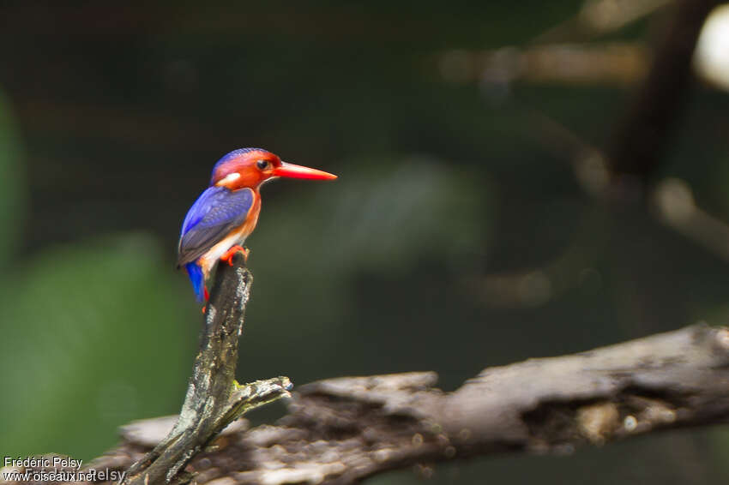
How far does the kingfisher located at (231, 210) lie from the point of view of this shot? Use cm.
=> 51.4 cm
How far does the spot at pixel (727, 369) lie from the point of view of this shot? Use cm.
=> 60.2 cm
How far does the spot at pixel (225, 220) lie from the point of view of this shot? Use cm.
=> 51.0 cm
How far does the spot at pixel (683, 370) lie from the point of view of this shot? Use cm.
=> 60.0 cm
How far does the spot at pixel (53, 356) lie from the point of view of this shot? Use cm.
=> 52.2 cm
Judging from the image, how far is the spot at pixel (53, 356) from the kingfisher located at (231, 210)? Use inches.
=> 4.2 in
